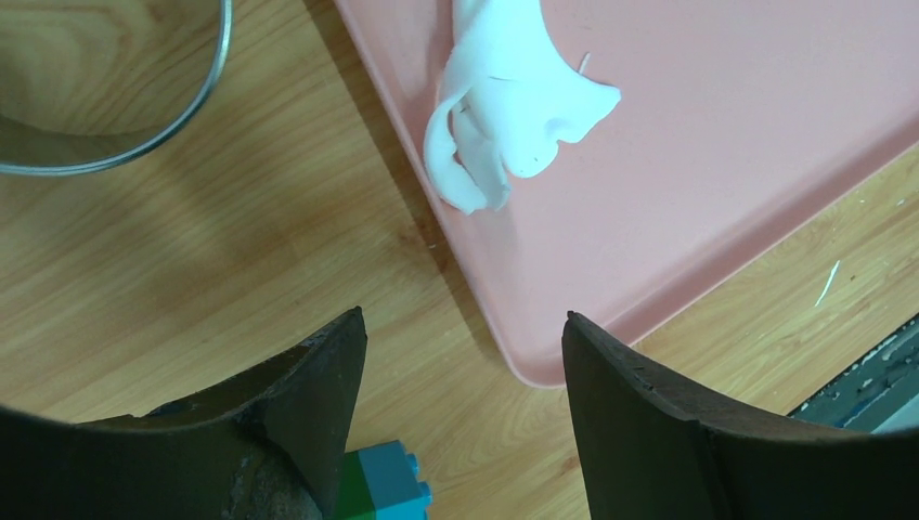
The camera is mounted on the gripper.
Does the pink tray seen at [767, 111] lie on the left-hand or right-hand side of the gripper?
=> right
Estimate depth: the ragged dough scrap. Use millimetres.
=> 157
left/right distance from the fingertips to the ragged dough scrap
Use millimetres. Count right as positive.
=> +19
